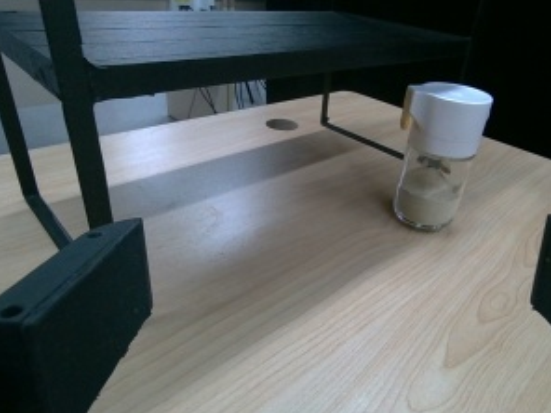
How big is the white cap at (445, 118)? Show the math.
Physical span ≈ 7.5 cm
Edge pixels: (405, 112), (482, 125)
Apparent span = √((482 - 405)² + (125 - 112)²) = 78 px
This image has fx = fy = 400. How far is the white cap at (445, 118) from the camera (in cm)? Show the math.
Distance = focal length × physical span / apparent span = 400 × 7.5 / 78 = 38.5 cm
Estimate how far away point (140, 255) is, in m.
0.088
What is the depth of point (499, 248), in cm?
47.0
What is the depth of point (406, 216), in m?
0.481
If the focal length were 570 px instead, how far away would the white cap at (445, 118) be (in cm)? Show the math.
Distance = focal length × physical span / apparent span = 570 × 7.5 / 78 = 54.8 cm
